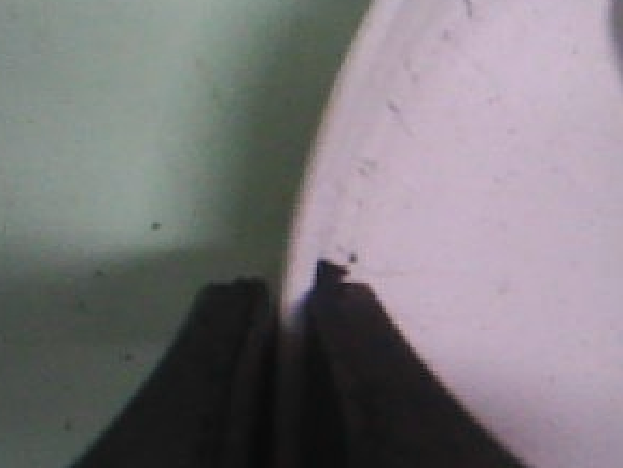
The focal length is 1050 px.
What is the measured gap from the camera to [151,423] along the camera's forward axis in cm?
8.9

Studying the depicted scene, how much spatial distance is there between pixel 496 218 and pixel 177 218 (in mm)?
53

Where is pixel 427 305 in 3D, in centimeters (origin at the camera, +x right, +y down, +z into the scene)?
(1.7, 1.0, 15.9)

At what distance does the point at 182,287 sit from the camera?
0.474ft

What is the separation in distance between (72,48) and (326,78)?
0.137ft

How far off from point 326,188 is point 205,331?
32 millimetres

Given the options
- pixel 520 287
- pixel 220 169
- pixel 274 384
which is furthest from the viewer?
pixel 520 287

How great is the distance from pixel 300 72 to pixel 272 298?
0.044 m

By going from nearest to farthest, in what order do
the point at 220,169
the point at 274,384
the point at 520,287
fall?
the point at 274,384
the point at 220,169
the point at 520,287

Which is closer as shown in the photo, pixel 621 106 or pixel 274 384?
pixel 274 384

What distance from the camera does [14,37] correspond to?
13.6 centimetres

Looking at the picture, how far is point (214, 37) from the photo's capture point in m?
0.153

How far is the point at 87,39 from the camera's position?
14.1 cm

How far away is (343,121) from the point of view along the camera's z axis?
137 mm

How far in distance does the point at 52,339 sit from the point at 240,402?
4.2cm

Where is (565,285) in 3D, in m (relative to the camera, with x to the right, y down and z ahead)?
(0.042, 0.008, 0.177)

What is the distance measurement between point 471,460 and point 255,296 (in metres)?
0.041

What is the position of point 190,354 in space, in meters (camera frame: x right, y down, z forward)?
(-0.012, 0.012, 0.104)

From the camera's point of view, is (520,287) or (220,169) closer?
(220,169)

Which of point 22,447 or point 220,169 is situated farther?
point 220,169

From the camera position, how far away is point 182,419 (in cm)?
9.0

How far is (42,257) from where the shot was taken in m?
0.134

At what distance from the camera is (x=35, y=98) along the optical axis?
0.447 feet
